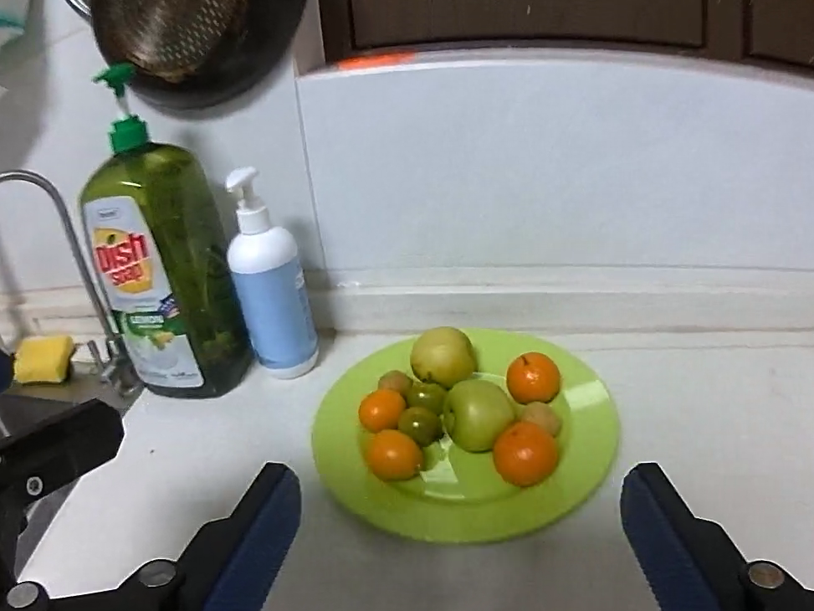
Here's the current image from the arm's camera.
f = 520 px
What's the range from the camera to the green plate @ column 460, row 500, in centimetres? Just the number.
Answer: 32.1
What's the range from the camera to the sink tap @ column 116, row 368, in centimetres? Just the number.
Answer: 44.1
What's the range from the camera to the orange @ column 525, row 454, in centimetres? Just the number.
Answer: 31.3
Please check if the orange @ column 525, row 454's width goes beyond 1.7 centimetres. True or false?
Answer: True.
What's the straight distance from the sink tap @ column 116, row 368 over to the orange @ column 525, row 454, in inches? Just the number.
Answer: 16.3
